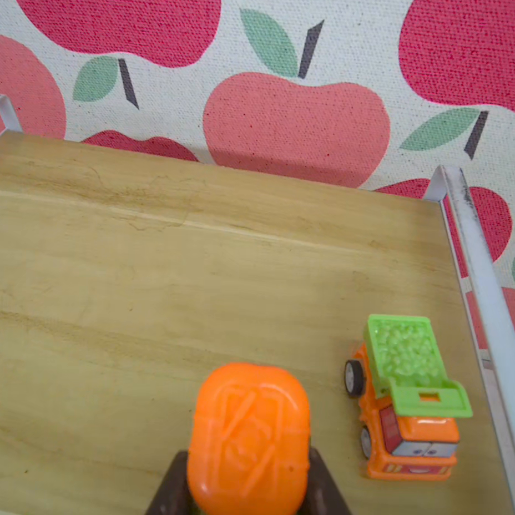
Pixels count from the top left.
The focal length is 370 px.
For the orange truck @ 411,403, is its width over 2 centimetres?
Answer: yes
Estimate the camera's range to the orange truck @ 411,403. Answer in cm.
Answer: That's 11.9 centimetres.
